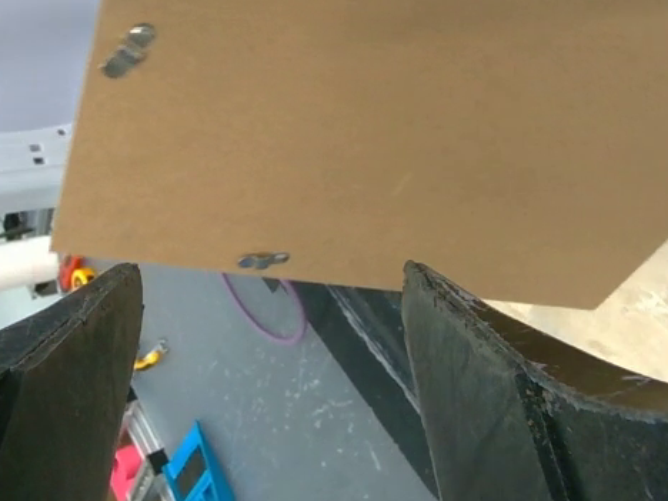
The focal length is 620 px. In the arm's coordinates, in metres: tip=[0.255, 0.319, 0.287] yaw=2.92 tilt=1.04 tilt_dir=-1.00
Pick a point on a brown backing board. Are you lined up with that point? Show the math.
Brown backing board: pixel (511, 20)
Spot straight below the gripper: (622, 181)
Offset right in the image ≈ -0.001 m
Offset up in the image ≈ 0.065 m
Image right, in the arm's axes = (cos(yaw), sin(yaw)) = (cos(2.92), sin(2.92)) = (-0.976, 0.220)
Image up, in the arm's axes = (-sin(yaw), cos(yaw)) = (-0.220, -0.976)
Move = offset right × image right + offset up × image up = -0.001 × (-0.976, 0.220) + 0.065 × (-0.220, -0.976) = (-0.013, -0.064) m
Goal = tip + move = (0.255, 0.319) + (-0.013, -0.064) = (0.242, 0.255) m
Distance to move = √((-0.013)² + (-0.064)²) = 0.065 m
Lined up (within 0.02 m)? 0.065 ≥ 0.02, so no
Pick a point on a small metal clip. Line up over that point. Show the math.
Small metal clip: pixel (129, 56)
Spot straight below the gripper: (622, 181)
Offset right in the image ≈ -0.067 m
Offset up in the image ≈ 0.053 m
Image right, in the arm's axes = (cos(yaw), sin(yaw)) = (cos(2.92), sin(2.92)) = (-0.976, 0.220)
Image up, in the arm's axes = (-sin(yaw), cos(yaw)) = (-0.220, -0.976)
Move = offset right × image right + offset up × image up = -0.067 × (-0.976, 0.220) + 0.053 × (-0.220, -0.976) = (0.054, -0.066) m
Goal = tip + move = (0.255, 0.319) + (0.054, -0.066) = (0.309, 0.253) m
Distance to move = √(0.054² + (-0.066)²) = 0.085 m
Lined up to begin with (within 0.02 m)? 0.085 ≥ 0.02, so no
